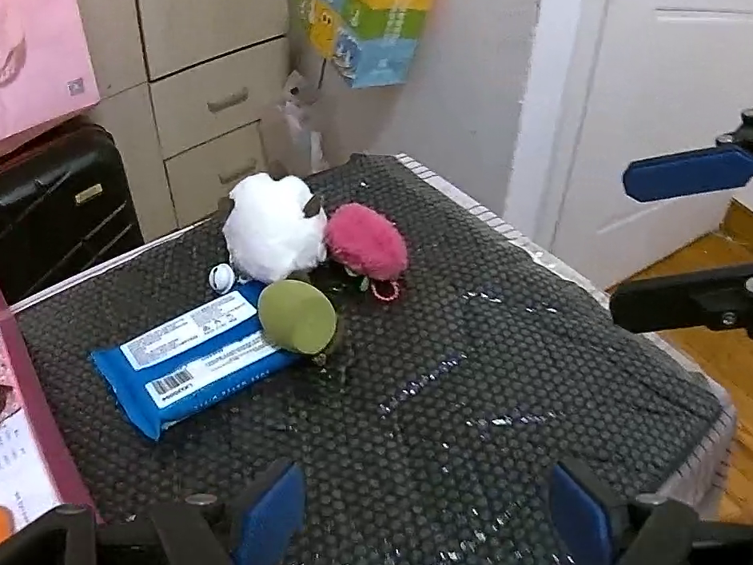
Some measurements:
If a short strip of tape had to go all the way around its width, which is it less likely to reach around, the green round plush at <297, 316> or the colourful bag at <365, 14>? the colourful bag
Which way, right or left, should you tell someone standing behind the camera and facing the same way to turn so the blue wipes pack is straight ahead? left
